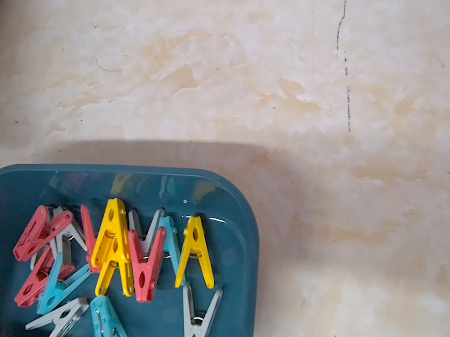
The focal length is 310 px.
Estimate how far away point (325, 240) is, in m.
0.247
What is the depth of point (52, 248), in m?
0.279
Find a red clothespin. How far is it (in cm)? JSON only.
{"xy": [147, 268], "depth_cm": 24.1}
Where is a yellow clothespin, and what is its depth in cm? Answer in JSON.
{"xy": [111, 254], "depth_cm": 26.0}
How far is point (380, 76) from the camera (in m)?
0.279
